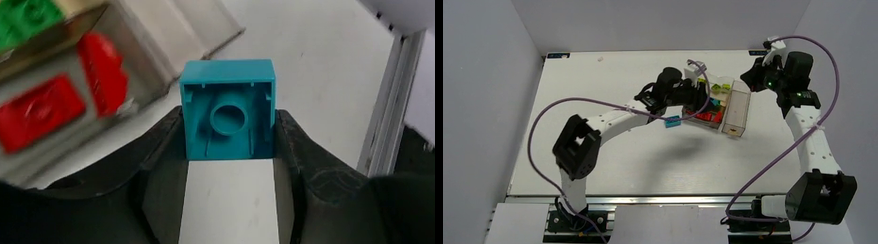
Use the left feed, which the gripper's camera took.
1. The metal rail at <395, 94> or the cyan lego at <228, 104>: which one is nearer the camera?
cyan lego
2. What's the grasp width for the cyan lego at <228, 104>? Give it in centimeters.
3.2
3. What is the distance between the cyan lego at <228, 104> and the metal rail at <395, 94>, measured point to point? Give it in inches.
18.0
